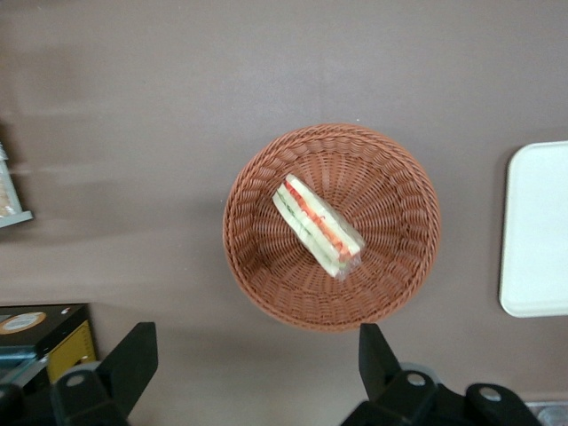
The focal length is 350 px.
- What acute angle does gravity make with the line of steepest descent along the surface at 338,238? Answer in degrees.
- 48°
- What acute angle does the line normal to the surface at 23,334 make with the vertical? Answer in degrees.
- 89°
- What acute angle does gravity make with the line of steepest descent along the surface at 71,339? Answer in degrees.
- 2°
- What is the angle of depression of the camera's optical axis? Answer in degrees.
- 77°
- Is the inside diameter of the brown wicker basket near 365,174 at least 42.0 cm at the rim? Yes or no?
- no
